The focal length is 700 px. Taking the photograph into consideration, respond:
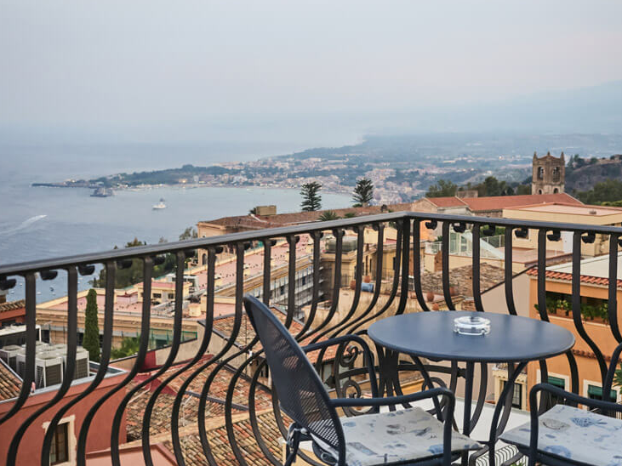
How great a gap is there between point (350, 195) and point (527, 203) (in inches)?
592

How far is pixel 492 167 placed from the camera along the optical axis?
61.6 meters

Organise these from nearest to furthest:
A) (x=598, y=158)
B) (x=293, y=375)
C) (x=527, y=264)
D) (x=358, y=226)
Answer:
(x=293, y=375), (x=358, y=226), (x=527, y=264), (x=598, y=158)

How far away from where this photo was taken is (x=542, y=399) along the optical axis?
7.62ft

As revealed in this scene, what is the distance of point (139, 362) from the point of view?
1.94 metres

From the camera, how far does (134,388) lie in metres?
2.15

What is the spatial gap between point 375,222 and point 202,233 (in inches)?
2129

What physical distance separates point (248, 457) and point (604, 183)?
42246 mm

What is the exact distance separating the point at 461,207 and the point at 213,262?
55.3m

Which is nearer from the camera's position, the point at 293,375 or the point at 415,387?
the point at 293,375

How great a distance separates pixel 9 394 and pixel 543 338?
11.7m

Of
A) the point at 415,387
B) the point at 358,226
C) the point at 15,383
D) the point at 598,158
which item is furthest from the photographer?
the point at 598,158

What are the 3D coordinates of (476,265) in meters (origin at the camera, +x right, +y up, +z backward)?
(0.68, -0.14, -2.87)

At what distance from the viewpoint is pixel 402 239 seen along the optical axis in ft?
9.97

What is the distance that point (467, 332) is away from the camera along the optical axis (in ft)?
7.13

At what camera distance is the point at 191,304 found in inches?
1149

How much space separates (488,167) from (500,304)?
36.1 meters

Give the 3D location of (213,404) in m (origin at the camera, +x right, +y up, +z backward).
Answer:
(-2.74, -4.80, -19.48)

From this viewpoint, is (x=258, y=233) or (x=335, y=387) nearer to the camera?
(x=258, y=233)

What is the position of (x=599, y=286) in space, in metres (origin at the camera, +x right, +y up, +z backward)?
(5.16, -0.97, -12.45)

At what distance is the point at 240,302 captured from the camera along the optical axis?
7.25 feet

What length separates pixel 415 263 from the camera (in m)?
3.07
